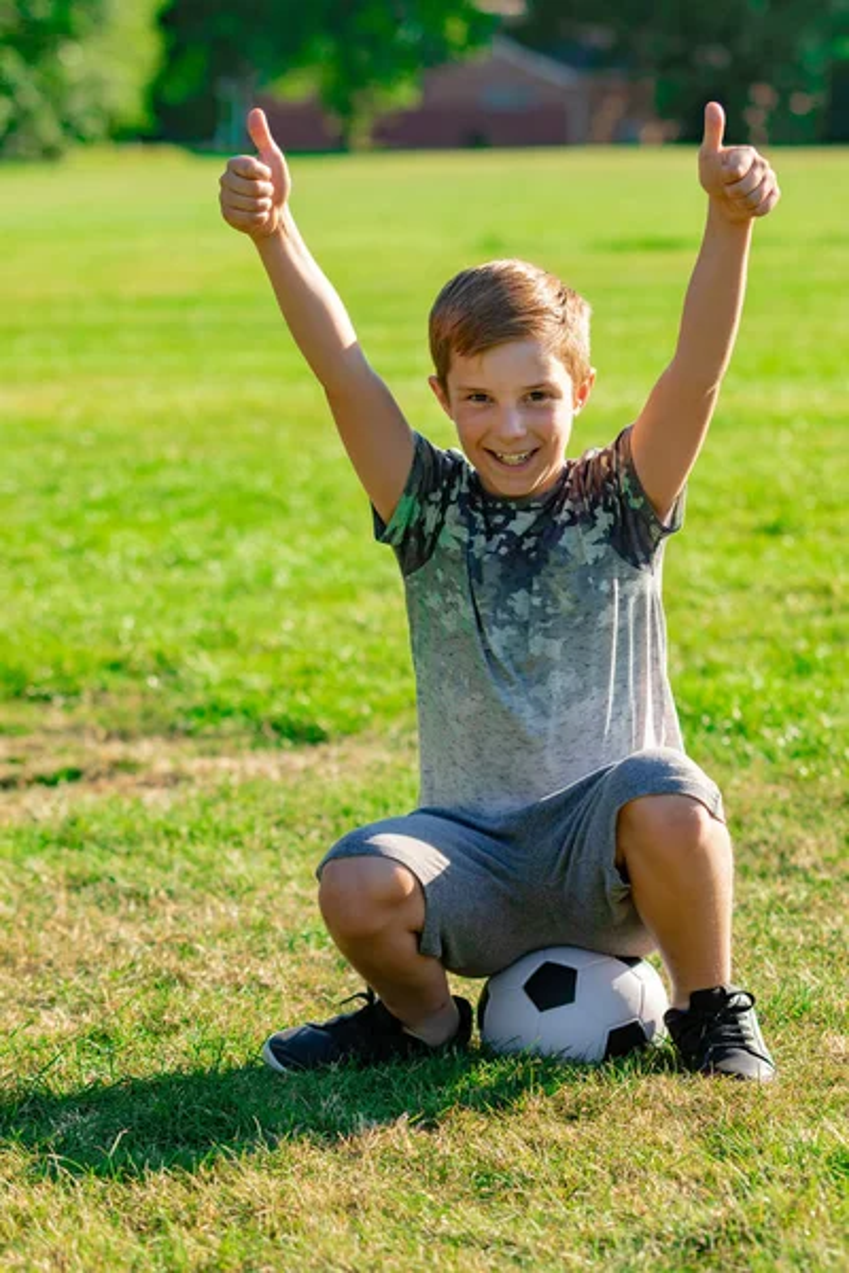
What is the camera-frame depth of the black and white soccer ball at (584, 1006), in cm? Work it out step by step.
Opposite edges: (480, 995), (666, 1013)
True size parallel to the image plane ≈ 36.2 cm
Size in pixels = √((666 − 480)² + (1013 − 995)²) = 187 px
Focal length ≈ 2010 px
Depth = focal length × true size / size in pixels = 2010 × 36.2 / 187 = 389.1 cm
